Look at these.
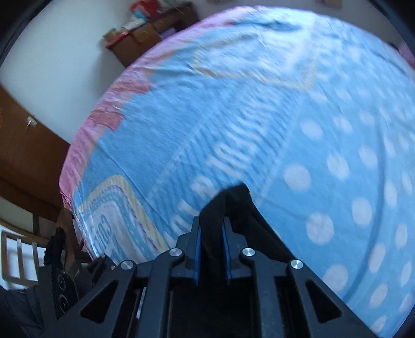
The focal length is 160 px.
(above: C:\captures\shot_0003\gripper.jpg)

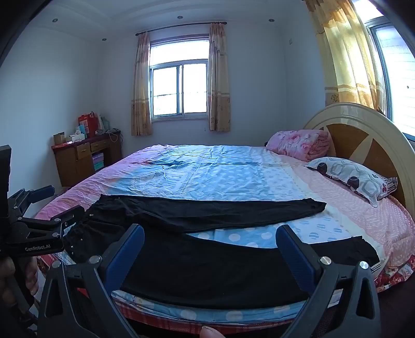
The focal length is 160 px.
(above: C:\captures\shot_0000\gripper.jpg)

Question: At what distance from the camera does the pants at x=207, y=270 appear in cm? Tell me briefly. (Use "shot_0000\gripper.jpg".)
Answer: Close to 30.2 cm.

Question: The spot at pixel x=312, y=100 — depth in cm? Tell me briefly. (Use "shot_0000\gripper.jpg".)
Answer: Maybe 140.5 cm.

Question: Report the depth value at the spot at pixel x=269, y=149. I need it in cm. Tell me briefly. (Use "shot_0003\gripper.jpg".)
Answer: 17.0 cm, roughly.

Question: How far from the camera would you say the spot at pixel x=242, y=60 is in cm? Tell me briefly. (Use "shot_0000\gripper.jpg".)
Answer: The spot at pixel x=242, y=60 sits about 197.4 cm away.

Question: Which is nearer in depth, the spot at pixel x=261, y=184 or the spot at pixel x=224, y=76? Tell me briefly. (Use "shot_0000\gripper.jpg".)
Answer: The spot at pixel x=261, y=184, I think.

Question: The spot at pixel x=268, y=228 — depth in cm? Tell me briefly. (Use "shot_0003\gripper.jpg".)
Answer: Approximately 13.4 cm.

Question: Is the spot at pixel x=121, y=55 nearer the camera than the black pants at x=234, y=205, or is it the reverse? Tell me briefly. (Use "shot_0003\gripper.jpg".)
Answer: I'd say the black pants at x=234, y=205.

